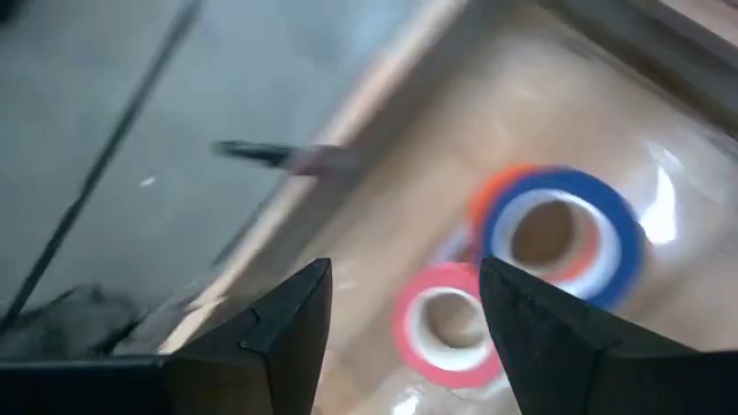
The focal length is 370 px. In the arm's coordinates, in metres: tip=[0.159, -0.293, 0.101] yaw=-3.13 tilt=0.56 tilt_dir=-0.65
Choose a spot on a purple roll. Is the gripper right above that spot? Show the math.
Purple roll: at (457, 244)
Where the gripper would land: (483, 236)
Error right in the picture ≈ -0.015 m
Error up in the picture ≈ -0.005 m
Picture right, in the arm's axes = (cos(yaw), sin(yaw)) = (cos(-3.13), sin(-3.13)) = (-1.000, -0.012)
Picture up, in the arm's axes = (-sin(yaw), cos(yaw)) = (0.012, -1.000)
Move = error right · picture right + error up · picture up = -0.015 · (-1.000, -0.012) + (-0.005) · (0.012, -1.000) = (0.015, 0.005) m
New position = tip + move = (0.159, -0.293) + (0.015, 0.005) = (0.174, -0.288) m
Distance to move = √(0.015² + 0.005²) = 0.016 m
Lined up (within 0.02 m)? 0.016 < 0.02, so yes
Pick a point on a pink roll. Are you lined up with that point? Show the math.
Pink roll: at (449, 323)
Where the gripper would land: (483, 236)
Error right in the picture ≈ -0.020 m
Error up in the picture ≈ -0.052 m
Picture right, in the arm's axes = (cos(yaw), sin(yaw)) = (cos(-3.13), sin(-3.13)) = (-1.000, -0.012)
Picture up, in the arm's axes = (-sin(yaw), cos(yaw)) = (0.012, -1.000)
Move = error right · picture right + error up · picture up = -0.020 · (-1.000, -0.012) + (-0.052) · (0.012, -1.000) = (0.019, 0.052) m
New position = tip + move = (0.159, -0.293) + (0.019, 0.052) = (0.178, -0.241) m
Distance to move = √(0.019² + 0.052²) = 0.055 m
Lined up (within 0.02 m)? 0.055 ≥ 0.02, so no
